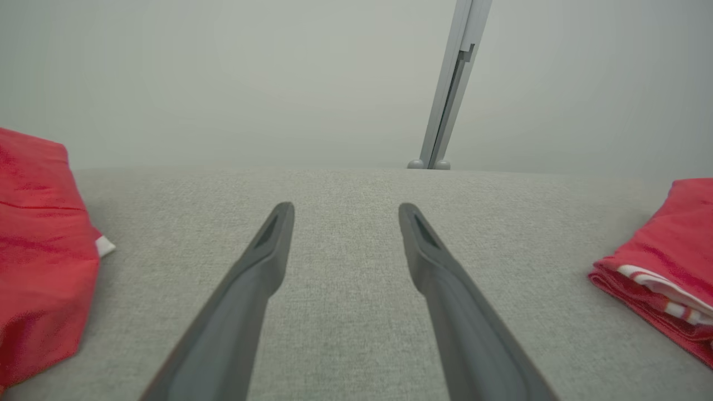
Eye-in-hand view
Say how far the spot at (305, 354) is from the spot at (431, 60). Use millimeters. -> Estimated: 565 millimeters.
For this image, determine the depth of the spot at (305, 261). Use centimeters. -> I'd say 20.5 centimeters.
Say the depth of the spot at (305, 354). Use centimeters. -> Depth: 15.0 centimeters.
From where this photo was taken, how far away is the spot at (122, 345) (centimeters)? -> Somewhere near 14.5 centimeters.
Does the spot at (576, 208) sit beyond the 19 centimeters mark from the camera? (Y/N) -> Y
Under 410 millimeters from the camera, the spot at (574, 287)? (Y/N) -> Y
